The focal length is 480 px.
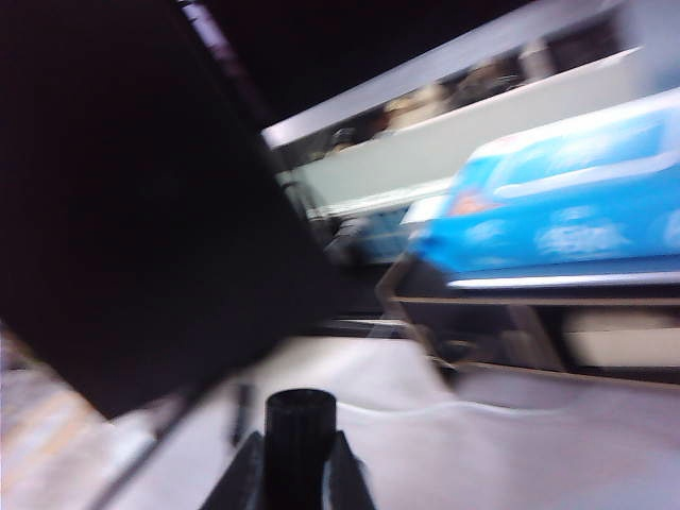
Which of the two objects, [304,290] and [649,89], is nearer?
[649,89]

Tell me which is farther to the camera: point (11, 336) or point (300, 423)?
point (11, 336)

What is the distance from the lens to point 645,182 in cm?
24.8

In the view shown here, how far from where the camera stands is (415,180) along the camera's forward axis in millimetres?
616

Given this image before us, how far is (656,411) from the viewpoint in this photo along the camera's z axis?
0.319m

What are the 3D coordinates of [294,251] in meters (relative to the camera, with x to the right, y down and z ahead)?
(-0.052, -0.002, 0.493)

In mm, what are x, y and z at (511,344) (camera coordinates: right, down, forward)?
(116, 64, 339)

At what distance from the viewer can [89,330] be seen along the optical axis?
536 mm

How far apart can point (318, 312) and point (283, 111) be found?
0.220m

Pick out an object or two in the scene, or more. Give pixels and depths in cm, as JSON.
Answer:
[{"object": "thick black cylindrical marker", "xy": [299, 440], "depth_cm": 8.9}]

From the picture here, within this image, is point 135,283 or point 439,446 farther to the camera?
point 135,283

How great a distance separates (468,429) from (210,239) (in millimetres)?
296

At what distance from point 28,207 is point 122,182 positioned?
0.319 ft

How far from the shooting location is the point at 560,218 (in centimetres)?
27.3

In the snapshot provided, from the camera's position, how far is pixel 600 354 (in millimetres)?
309

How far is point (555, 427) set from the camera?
1.140ft

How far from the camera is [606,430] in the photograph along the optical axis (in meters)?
0.326

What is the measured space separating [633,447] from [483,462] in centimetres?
9.8
